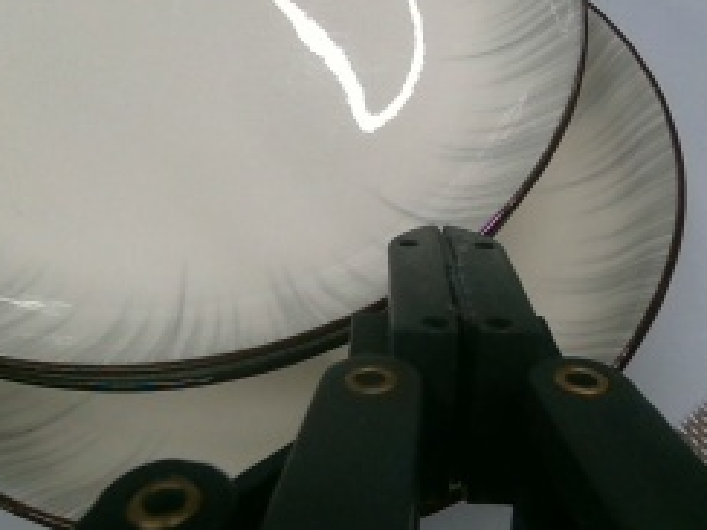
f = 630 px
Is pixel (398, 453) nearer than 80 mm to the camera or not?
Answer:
yes
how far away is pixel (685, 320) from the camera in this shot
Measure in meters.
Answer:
roughly 0.15 m
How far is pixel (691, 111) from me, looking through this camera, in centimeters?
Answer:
roughly 18 cm
